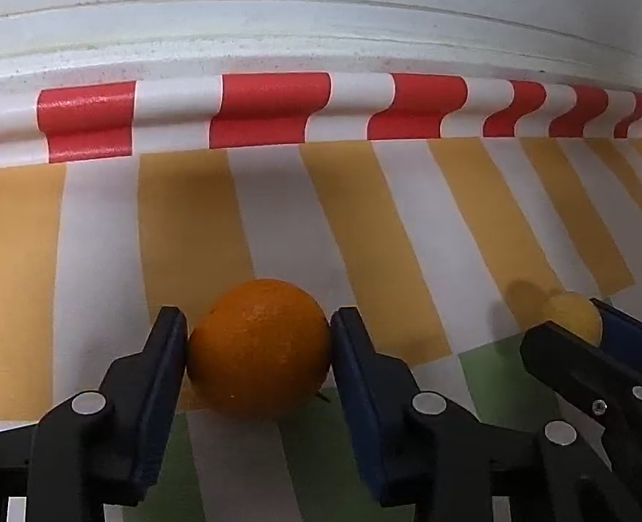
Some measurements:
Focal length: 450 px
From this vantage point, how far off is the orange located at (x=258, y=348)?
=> The orange located at (x=258, y=348) sits 10.5 cm from the camera.
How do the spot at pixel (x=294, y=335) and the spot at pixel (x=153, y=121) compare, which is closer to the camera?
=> Between the spot at pixel (x=294, y=335) and the spot at pixel (x=153, y=121), the one more in the foreground is the spot at pixel (x=294, y=335).
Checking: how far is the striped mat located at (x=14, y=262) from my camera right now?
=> The striped mat located at (x=14, y=262) appears at a camera distance of 13.6 cm.
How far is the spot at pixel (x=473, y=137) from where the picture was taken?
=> The spot at pixel (x=473, y=137) sits 23.4 cm from the camera.
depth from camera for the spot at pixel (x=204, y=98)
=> By my estimate, the spot at pixel (x=204, y=98) is 15.8 cm from the camera.
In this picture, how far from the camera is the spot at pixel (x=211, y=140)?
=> In this image, the depth of the spot at pixel (x=211, y=140) is roughly 18.4 cm.
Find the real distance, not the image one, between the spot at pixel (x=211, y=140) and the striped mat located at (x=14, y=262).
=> Measured in 3D, the distance from the spot at pixel (x=211, y=140) to the striped mat located at (x=14, y=262) is 9.6 cm.
